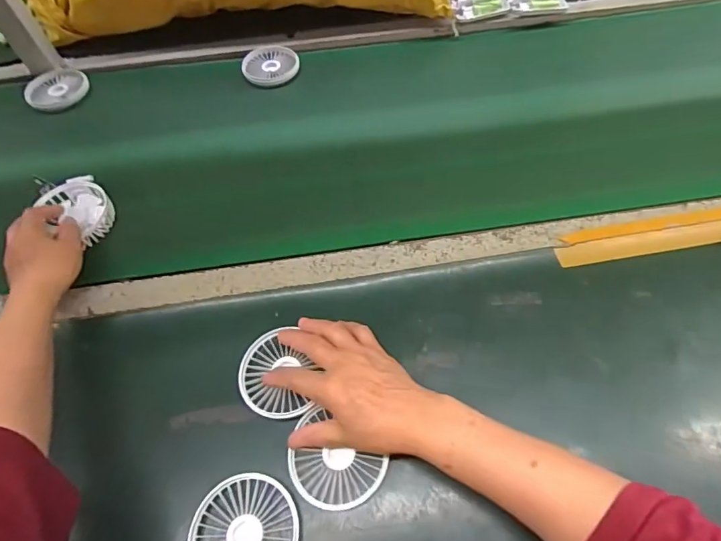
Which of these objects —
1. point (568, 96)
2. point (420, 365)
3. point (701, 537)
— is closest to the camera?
point (701, 537)

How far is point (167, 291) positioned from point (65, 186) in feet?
0.68

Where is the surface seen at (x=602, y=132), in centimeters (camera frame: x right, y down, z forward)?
(35.8, -20.6, 63.9)

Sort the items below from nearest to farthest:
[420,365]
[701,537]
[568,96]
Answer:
1. [701,537]
2. [420,365]
3. [568,96]

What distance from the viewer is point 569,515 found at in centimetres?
32.4

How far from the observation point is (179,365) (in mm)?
473

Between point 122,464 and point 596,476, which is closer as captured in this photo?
point 596,476

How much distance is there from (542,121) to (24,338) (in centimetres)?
68.6

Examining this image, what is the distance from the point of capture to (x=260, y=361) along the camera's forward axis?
1.526ft

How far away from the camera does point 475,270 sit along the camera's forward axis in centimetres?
49.2

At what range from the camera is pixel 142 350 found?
45.8 centimetres

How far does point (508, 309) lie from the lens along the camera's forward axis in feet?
1.56

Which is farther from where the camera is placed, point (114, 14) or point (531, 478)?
point (114, 14)

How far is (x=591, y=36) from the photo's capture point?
653 millimetres

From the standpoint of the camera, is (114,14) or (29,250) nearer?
(29,250)

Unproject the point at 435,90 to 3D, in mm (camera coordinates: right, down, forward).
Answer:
(119, -286, 684)

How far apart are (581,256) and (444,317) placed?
169 millimetres

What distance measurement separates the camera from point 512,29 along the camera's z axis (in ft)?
2.34

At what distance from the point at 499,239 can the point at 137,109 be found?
526 millimetres

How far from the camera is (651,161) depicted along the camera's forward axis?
2.022 feet

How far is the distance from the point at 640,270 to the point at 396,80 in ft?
1.46

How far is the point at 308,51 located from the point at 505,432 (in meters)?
0.62

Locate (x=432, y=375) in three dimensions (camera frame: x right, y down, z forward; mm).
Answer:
(70, 100, 443)
